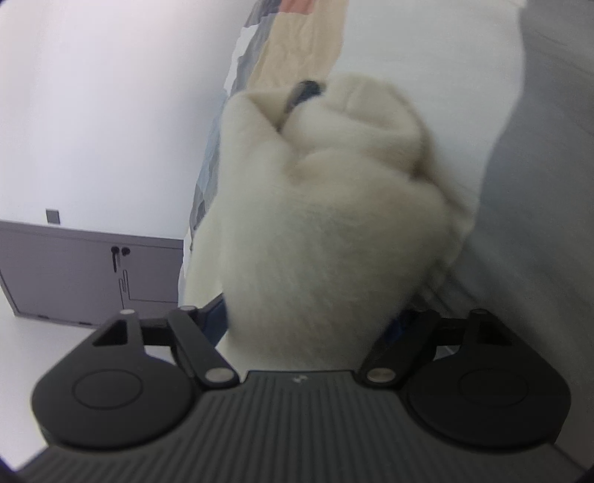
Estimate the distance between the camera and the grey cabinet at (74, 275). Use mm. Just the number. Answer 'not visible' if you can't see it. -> 1221
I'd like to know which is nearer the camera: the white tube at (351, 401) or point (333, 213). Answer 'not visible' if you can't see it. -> not visible
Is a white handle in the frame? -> no
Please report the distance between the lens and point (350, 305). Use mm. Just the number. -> 89
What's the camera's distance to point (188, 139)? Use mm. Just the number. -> 1094
